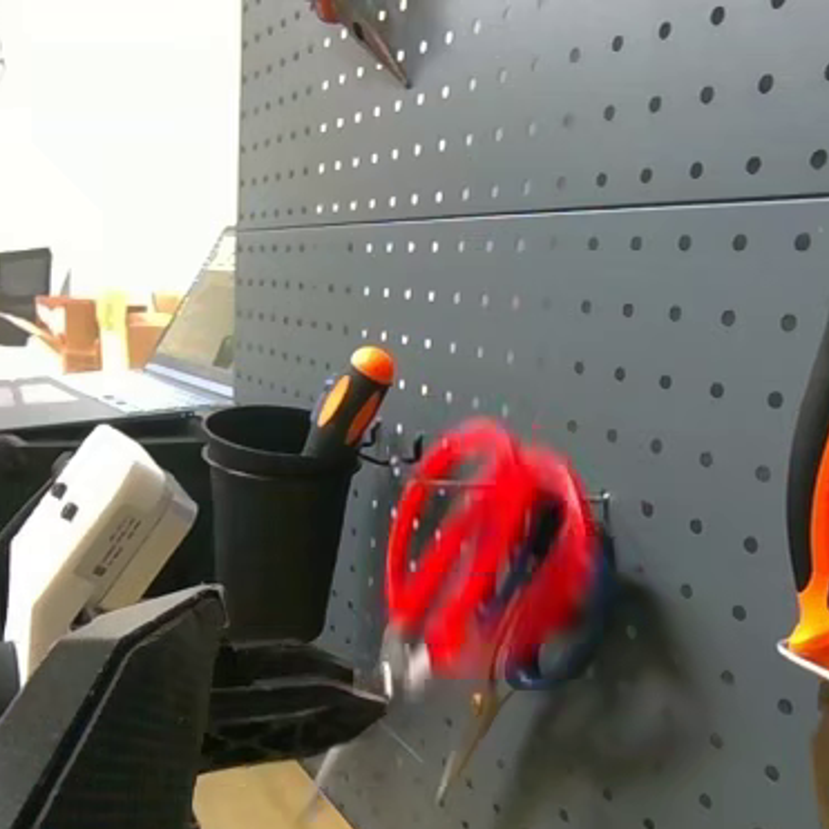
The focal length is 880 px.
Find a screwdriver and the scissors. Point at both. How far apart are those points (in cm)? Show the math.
Screwdriver: at (349, 407), depth: about 41.6 cm
Scissors: at (374, 45), depth: about 45.0 cm
Gap in the image plane: about 19.5 cm
Depth gap = 45.0 - 41.6 = 3.4 cm
Straight-line distance = sqrt(gap in the image plane^2 + depth gap^2) = sqrt(19.5^2 + 3.4^2) = 19.8 cm
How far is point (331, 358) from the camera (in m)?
0.546
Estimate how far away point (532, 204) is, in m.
0.368
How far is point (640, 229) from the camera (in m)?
0.317
